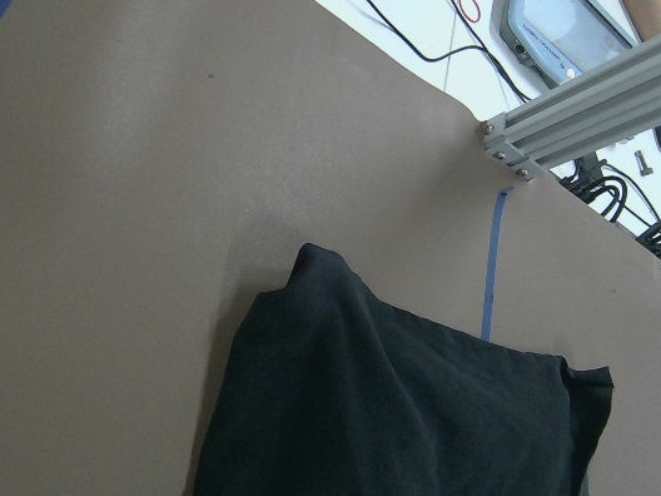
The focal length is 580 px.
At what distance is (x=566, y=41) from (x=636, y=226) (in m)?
0.290

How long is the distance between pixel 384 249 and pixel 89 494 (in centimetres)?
24.8

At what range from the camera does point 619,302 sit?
0.607 metres

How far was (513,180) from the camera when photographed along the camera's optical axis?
545mm

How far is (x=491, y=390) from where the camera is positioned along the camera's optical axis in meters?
0.457

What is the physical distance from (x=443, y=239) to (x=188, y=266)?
220mm

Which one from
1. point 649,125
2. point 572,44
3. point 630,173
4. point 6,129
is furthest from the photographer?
point 630,173

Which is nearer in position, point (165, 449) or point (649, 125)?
point (165, 449)

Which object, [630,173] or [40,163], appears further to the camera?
[630,173]

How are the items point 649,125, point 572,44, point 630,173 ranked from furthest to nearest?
point 630,173 → point 572,44 → point 649,125

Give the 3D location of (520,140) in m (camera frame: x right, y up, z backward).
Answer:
(0.166, 0.094, -0.512)

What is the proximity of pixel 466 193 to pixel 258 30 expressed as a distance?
0.219 m

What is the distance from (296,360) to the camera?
0.338 metres

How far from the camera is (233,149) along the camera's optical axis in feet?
1.224

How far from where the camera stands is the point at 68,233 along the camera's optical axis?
29.9 centimetres

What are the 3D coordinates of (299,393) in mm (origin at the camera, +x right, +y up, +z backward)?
(-18, -85, -338)

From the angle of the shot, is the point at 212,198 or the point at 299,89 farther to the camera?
the point at 299,89

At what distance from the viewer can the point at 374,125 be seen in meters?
0.456

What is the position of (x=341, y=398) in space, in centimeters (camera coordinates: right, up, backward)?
(0.6, -8.8, -34.1)

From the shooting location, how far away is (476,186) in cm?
51.1

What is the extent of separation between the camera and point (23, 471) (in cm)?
26.2

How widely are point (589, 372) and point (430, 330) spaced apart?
7.40 inches

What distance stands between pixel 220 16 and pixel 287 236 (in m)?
0.156
